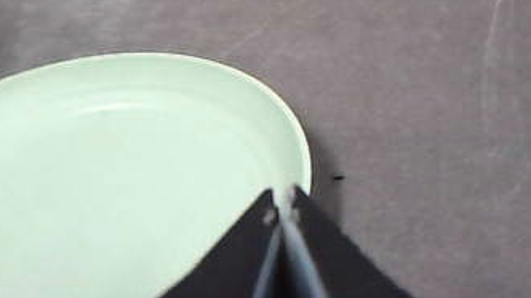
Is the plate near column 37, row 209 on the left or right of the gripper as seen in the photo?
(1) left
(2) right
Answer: 1
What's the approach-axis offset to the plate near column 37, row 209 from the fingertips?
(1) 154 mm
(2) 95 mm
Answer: 1
